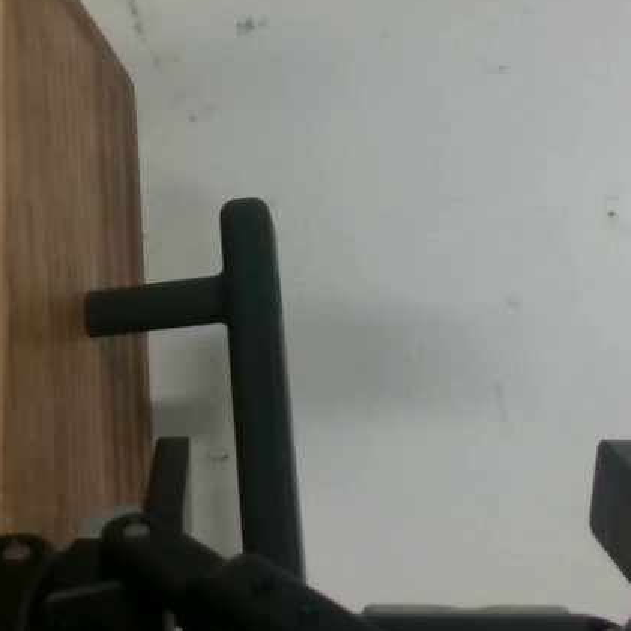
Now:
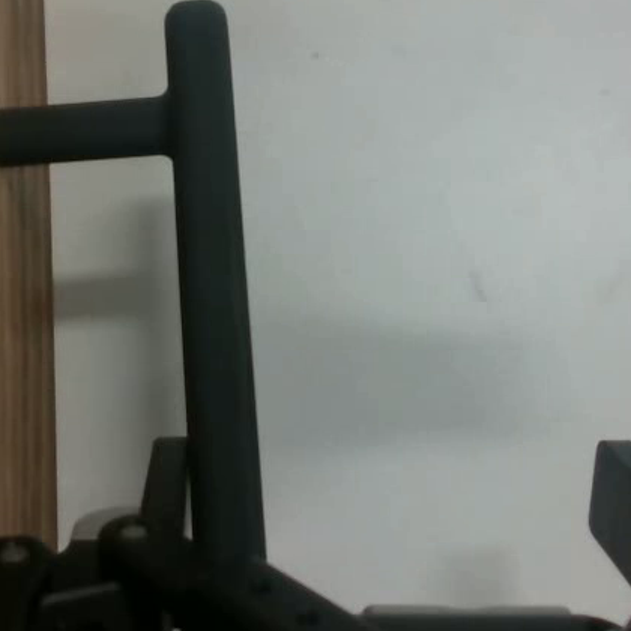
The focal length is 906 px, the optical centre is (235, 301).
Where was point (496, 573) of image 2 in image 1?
out of view
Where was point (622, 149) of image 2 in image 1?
out of view
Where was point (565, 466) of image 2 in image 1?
out of view
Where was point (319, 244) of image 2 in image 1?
out of view
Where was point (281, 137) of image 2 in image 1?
out of view
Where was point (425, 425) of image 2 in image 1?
out of view
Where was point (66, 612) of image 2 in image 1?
on the gripper
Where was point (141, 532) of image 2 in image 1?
on the gripper
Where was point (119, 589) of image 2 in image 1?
on the gripper
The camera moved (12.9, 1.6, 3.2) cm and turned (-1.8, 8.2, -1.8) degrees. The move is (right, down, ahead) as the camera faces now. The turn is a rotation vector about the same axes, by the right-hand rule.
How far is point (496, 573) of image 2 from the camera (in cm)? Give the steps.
Match in image 1: out of view, so can't triangulate
Estimated depth ≈ 24.5 cm
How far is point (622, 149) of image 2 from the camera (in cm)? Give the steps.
Match in image 1: out of view, so can't triangulate
Estimated depth ≈ 26.8 cm
